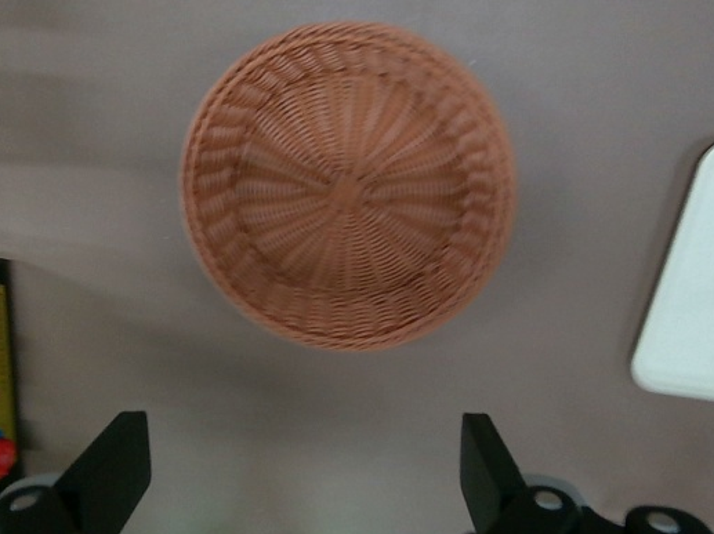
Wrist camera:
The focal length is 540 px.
Q: Compared with the spot at pixel 664,489, is the spot at pixel 315,120 farther from the camera? Reply YES or NO.
A: NO.
Q: Camera distance of the spot at pixel 160,469 in centimetres? Leave out the unit.
A: 65.0
Q: Between the spot at pixel 343,334 and the spot at pixel 297,50, which is further from where the shot was taken?
A: spot at pixel 343,334
Q: Is distance camera to the spot at pixel 526,269 smaller than 100 centimetres? Reply YES or NO.
A: YES.
Q: how about the spot at pixel 503,217, is it farther than 100 centimetres from the camera
Reply YES or NO.
A: NO.
Q: Any idea how far the spot at pixel 297,50 is from the spot at pixel 315,120 in centimetres? Leave out the unit.
A: 7.1
Q: how far the spot at pixel 526,269 from the spot at pixel 343,334
(Unit: centimetres) Leave out the unit.
A: 19.4
